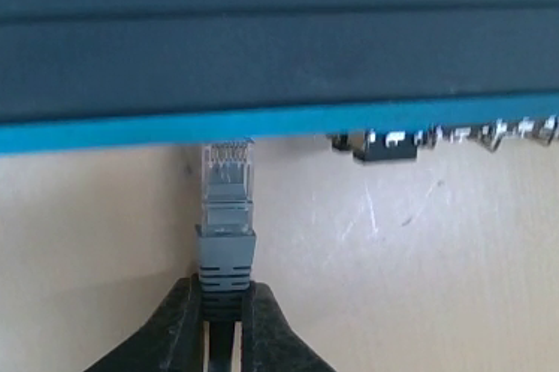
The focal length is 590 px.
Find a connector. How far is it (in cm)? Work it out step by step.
Pixel: (224, 232)
Opposite edges: (198, 230), (253, 230)
Apparent span = 253 - 198 = 55 px
True span ≈ 1.3 cm
Distance = focal length · true span / apparent span = 590 · 1.3 / 55 = 13.9 cm
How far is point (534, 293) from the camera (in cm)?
17.3
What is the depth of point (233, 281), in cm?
13.9
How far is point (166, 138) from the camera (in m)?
0.097
